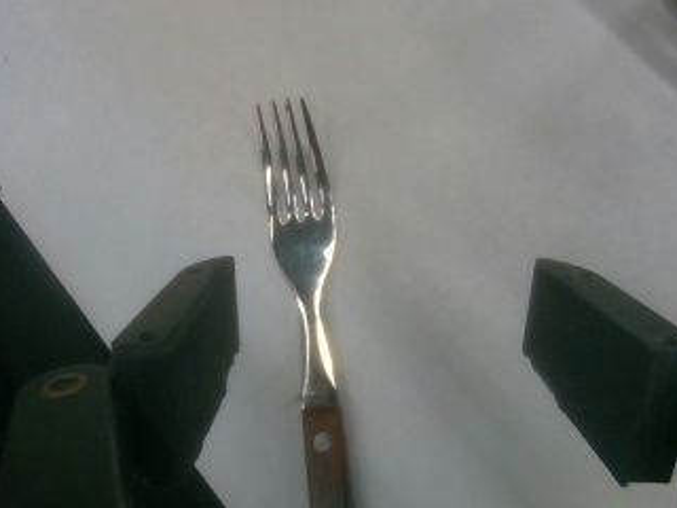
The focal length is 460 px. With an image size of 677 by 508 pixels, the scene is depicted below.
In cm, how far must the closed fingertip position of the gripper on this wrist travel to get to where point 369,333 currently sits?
5.5

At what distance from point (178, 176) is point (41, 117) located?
0.218 ft

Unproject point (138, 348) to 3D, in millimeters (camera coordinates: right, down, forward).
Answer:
(-29, 14, 67)

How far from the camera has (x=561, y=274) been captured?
8.9 cm

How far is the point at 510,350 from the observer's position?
0.517 feet

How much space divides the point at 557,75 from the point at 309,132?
3.71 inches

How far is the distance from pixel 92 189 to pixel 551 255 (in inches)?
6.91

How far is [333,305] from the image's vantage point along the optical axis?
0.545ft

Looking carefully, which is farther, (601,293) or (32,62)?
(32,62)

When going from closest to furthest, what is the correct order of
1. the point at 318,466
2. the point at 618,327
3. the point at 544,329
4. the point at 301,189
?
1. the point at 618,327
2. the point at 544,329
3. the point at 318,466
4. the point at 301,189

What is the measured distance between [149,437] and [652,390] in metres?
0.074

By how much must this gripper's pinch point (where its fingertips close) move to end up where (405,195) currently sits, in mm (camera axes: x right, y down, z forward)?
(15, -30, 57)

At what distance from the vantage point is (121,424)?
0.062m

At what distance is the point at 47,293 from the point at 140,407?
0.455ft

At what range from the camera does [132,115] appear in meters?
0.184

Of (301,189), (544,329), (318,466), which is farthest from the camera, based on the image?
(301,189)

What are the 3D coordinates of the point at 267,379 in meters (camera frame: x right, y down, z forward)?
(-0.025, 0.045, 0.165)

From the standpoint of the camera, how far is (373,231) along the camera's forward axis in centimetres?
16.8

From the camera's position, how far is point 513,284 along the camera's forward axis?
160mm

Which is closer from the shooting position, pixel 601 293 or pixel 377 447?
pixel 601 293

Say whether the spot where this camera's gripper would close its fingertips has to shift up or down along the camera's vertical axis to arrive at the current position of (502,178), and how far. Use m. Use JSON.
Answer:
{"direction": "up", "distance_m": 0.036}

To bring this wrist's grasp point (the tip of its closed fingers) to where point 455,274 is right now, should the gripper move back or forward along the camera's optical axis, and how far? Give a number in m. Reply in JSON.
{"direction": "forward", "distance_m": 0.051}

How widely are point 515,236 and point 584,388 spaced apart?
9.0 cm

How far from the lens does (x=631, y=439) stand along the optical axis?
70mm

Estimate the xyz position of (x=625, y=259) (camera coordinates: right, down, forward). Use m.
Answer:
(0.099, 0.002, 0.158)

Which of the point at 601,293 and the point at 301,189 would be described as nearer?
the point at 601,293

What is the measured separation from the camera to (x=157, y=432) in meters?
0.068
